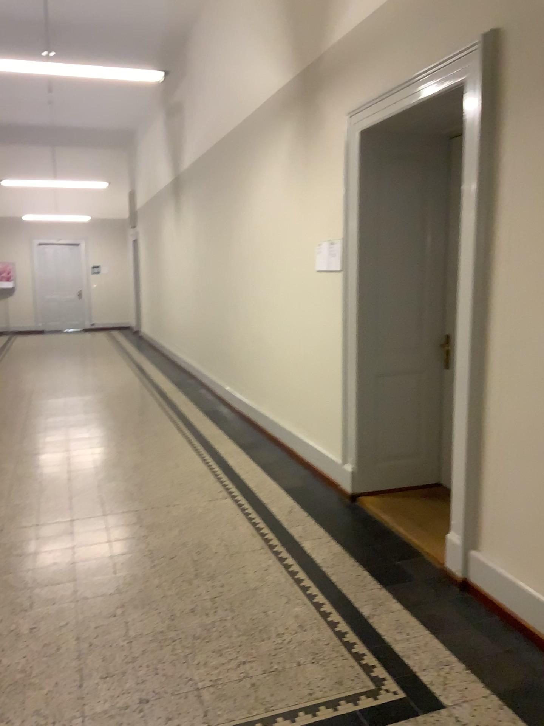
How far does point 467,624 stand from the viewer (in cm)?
260

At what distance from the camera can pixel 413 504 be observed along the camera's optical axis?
3834 mm

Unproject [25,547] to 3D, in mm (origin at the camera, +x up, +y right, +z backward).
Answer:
(-1065, -1360, -3350)

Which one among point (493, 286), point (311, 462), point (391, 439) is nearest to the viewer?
point (493, 286)

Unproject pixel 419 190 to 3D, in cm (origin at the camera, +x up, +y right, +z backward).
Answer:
(105, 95, -386)

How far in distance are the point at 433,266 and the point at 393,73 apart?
1226 mm

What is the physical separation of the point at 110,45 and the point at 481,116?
2767mm

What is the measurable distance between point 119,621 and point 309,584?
0.89 m

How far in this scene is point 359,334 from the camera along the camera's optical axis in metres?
3.86

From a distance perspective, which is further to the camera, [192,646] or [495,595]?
[495,595]

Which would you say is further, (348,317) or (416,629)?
(348,317)

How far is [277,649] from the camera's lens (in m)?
2.42

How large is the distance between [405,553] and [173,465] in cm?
207

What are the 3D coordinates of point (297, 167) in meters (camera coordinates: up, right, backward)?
(1.47, 0.21, -4.73)

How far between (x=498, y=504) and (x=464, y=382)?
1.85ft

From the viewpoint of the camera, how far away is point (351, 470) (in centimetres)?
395

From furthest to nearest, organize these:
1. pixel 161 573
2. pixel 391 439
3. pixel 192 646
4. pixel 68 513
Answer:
1. pixel 391 439
2. pixel 68 513
3. pixel 161 573
4. pixel 192 646

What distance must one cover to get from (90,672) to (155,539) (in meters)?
1.14

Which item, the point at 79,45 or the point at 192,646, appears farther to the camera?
the point at 79,45

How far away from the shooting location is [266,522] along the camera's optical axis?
3643mm

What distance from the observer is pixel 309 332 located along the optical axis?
4.68 metres

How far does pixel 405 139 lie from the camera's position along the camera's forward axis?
12.3ft

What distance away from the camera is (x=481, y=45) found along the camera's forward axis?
8.64 feet
